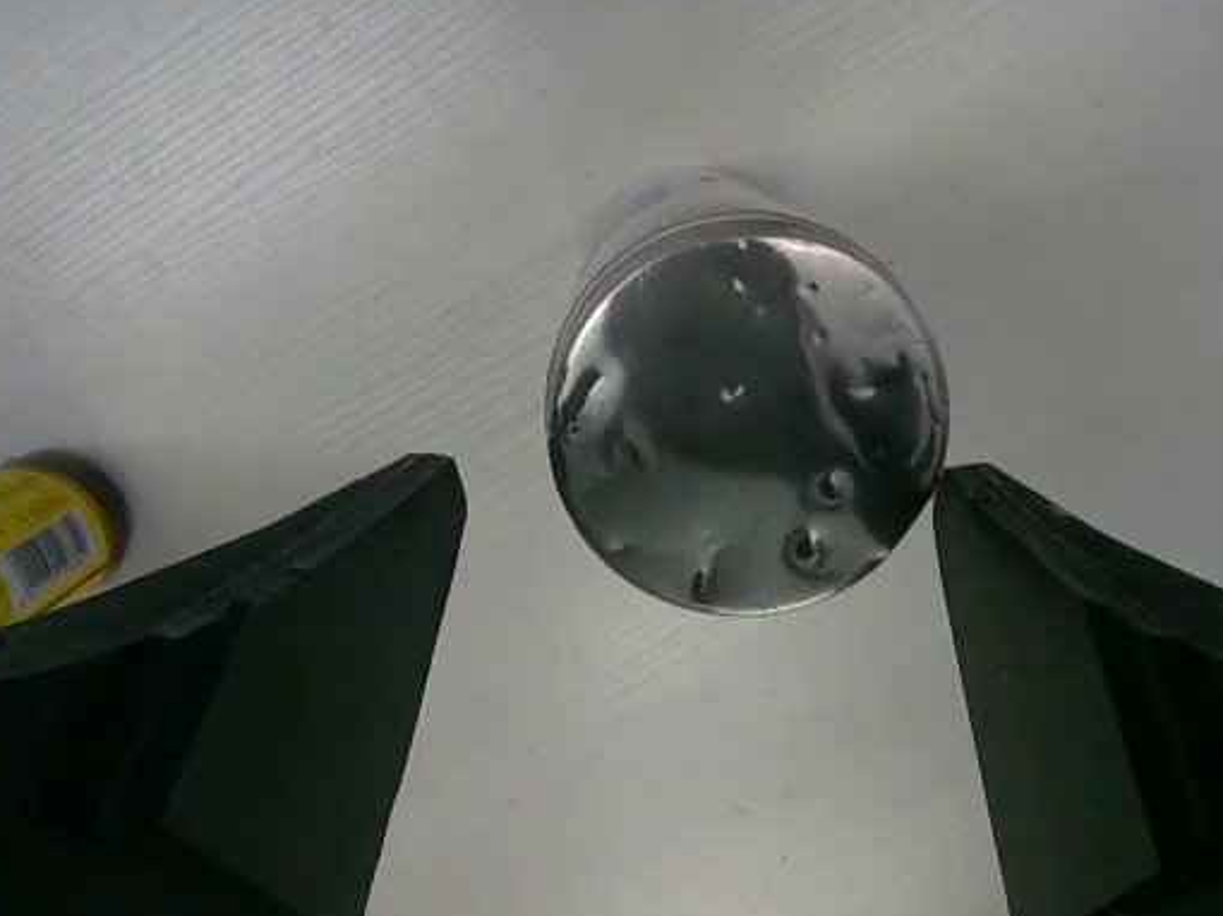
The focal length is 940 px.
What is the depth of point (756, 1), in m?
0.25
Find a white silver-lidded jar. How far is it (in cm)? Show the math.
Location: (746, 411)
Edge pixels: (550, 416), (946, 416)
Apparent size = 946 - 550 = 396 px
Actual size ≈ 5.5 cm
Distance = focal length × actual size / apparent size = 940 × 5.5 / 396 = 13.1 cm
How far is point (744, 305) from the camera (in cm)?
12.6
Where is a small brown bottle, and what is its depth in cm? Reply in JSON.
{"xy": [32, 531], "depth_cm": 23.5}
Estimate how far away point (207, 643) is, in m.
0.08
